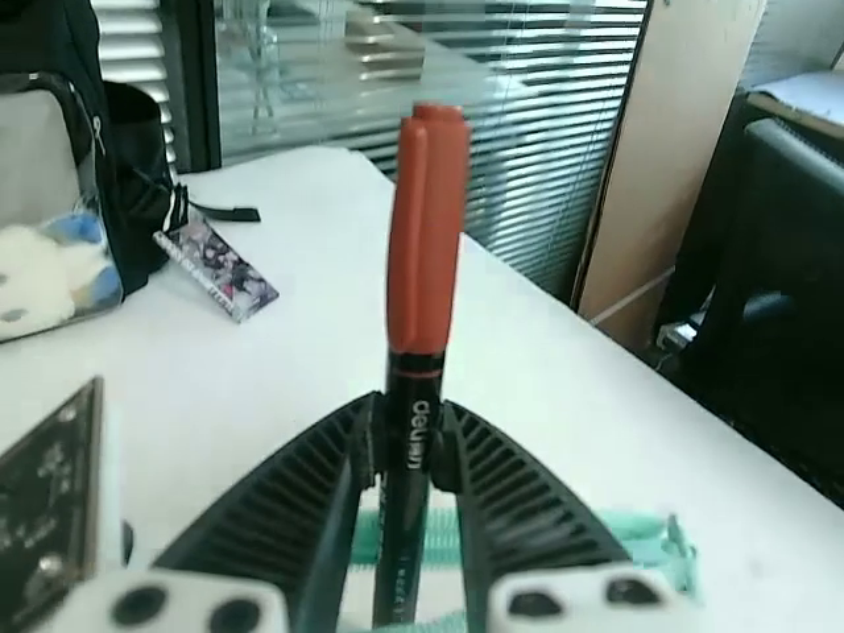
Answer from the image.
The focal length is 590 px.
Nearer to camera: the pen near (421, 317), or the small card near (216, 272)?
The pen.
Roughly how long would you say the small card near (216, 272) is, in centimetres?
Approx. 9.0cm.
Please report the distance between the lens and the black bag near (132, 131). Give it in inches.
Approx. 16.5in.
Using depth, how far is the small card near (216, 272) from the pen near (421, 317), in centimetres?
Approx. 39.1cm.
